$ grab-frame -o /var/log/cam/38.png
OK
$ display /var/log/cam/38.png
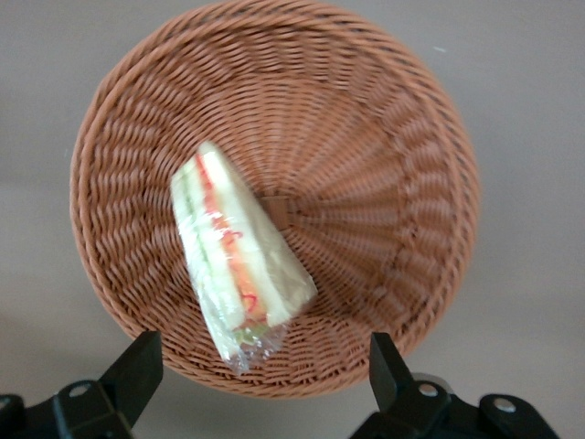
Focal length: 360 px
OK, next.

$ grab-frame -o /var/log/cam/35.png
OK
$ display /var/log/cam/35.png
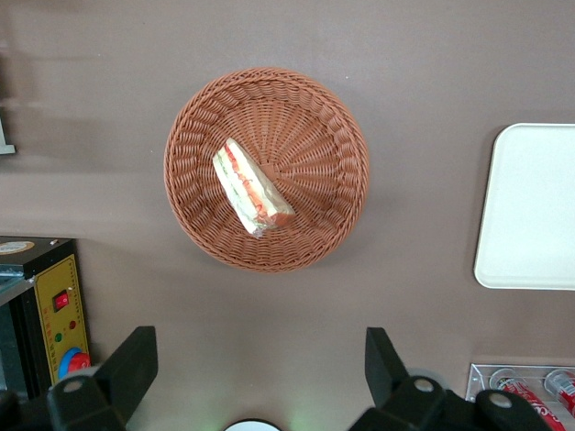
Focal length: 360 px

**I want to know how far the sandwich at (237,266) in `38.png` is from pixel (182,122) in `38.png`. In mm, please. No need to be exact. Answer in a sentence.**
It comes to 141 millimeters.

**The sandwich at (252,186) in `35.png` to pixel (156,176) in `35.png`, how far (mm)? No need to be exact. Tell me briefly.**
Somewhere around 197 millimeters.

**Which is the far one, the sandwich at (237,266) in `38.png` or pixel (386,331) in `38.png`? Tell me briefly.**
Pixel (386,331) in `38.png`, I'd say.

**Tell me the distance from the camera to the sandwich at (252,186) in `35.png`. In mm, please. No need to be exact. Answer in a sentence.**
The depth is 464 millimeters.

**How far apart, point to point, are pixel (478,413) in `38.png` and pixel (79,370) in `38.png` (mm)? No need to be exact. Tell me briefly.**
Best guess: 376 millimeters.

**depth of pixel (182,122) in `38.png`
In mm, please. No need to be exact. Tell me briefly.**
Around 280 millimeters.

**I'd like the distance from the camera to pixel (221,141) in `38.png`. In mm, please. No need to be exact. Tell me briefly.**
Roughly 285 millimeters from the viewpoint.

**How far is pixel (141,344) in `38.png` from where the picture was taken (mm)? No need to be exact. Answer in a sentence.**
Its depth is about 133 millimeters.

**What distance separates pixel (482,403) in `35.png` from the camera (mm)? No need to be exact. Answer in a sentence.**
The depth is 94 millimeters.

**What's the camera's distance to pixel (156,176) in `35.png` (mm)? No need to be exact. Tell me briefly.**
Maybe 569 millimeters.

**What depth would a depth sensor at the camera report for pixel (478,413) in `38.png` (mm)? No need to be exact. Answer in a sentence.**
Its depth is about 99 millimeters.

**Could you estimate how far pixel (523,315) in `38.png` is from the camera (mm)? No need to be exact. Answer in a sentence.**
It's 320 millimeters away.

